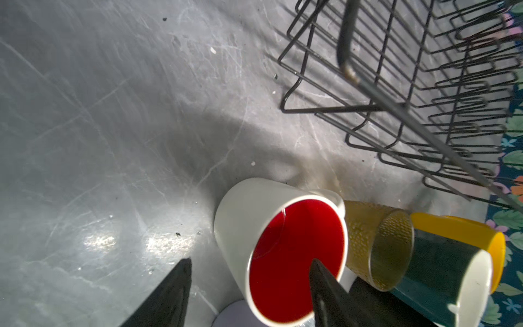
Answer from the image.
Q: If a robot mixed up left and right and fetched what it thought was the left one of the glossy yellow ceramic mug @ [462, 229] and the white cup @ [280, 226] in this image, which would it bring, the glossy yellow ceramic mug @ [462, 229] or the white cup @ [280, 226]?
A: the glossy yellow ceramic mug
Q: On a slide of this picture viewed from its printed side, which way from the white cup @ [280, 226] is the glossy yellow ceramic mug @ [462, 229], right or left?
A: right
